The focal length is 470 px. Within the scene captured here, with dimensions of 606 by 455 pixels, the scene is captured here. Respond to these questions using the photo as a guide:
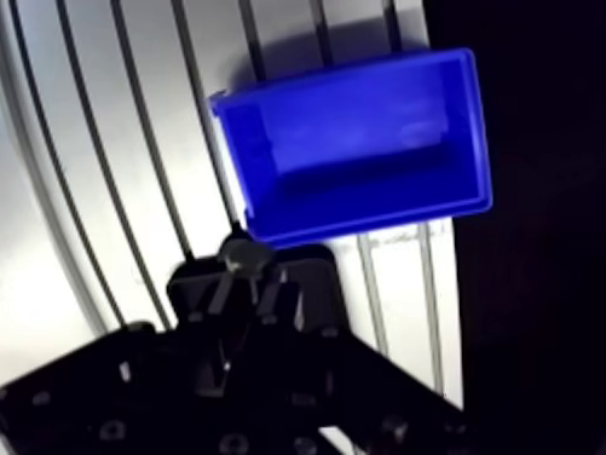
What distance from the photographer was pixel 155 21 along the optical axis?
31.4cm

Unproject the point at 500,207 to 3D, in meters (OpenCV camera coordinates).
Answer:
(0.589, -0.063, 1.304)

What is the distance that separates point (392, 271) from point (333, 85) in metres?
0.162

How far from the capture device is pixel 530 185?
1267 mm

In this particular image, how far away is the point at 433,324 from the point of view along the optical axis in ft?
1.355

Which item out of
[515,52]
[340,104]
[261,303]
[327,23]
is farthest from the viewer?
[515,52]

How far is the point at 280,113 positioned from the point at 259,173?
4.7cm

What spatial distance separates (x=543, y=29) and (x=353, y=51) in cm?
107.3

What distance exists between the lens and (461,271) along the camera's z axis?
55.35 inches

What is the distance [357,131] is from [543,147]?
43.69 inches

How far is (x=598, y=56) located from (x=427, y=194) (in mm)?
1197

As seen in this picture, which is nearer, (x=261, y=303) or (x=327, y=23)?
(x=261, y=303)

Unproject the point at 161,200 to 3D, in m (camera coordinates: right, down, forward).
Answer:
(-0.119, -0.023, 0.376)

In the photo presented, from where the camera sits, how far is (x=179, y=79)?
1.092ft

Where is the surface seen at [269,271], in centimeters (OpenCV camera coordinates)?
(-1.2, 1.6, 16.6)

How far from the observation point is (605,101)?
1.132 metres

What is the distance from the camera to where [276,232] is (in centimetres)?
30.7

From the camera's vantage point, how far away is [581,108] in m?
1.152

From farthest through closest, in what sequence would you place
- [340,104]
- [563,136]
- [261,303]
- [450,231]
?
1. [563,136]
2. [450,231]
3. [340,104]
4. [261,303]

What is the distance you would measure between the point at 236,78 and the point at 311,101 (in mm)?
59

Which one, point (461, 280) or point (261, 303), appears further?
point (461, 280)

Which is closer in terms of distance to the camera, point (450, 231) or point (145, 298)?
point (450, 231)

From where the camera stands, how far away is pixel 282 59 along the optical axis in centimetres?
32.1
